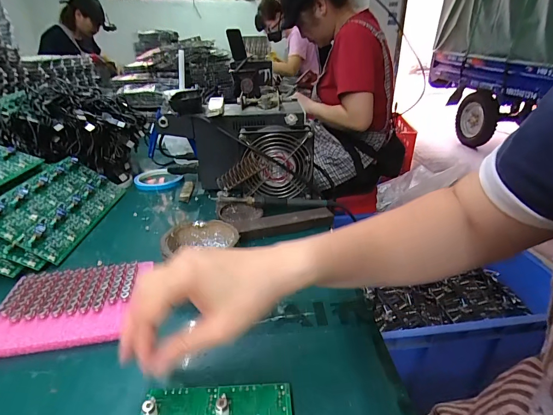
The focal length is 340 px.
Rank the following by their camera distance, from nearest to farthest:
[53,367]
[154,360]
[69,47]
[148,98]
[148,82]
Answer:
[154,360]
[53,367]
[148,98]
[148,82]
[69,47]

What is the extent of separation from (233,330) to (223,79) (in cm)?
98.5

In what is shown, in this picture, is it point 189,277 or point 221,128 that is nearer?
point 189,277

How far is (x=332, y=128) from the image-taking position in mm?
1052

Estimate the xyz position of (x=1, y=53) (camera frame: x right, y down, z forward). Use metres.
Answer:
(-0.626, -0.351, 0.768)

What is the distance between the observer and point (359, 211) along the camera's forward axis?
1251 millimetres

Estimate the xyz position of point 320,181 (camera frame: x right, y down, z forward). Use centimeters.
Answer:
(14.8, -8.7, 113.5)

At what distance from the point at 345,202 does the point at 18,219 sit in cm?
97.8

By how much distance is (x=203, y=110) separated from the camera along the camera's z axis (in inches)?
22.42

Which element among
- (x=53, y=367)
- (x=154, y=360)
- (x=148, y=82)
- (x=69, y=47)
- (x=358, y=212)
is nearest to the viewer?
(x=154, y=360)

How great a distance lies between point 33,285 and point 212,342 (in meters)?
0.243

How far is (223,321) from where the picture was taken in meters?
0.244

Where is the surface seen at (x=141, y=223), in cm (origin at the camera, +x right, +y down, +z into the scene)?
(-20.4, 2.4, 51.1)

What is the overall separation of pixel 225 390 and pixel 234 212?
307 millimetres

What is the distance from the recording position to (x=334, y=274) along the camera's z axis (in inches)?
11.24

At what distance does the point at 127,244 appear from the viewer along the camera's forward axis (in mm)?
465

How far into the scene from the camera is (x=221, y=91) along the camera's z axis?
3.620 feet

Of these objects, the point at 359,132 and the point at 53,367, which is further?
the point at 359,132

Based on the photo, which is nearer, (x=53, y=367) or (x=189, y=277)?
(x=189, y=277)

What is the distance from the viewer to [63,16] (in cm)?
178.3

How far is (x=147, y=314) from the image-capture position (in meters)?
0.240

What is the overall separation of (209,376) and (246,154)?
332 millimetres

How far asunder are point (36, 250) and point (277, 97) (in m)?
0.417
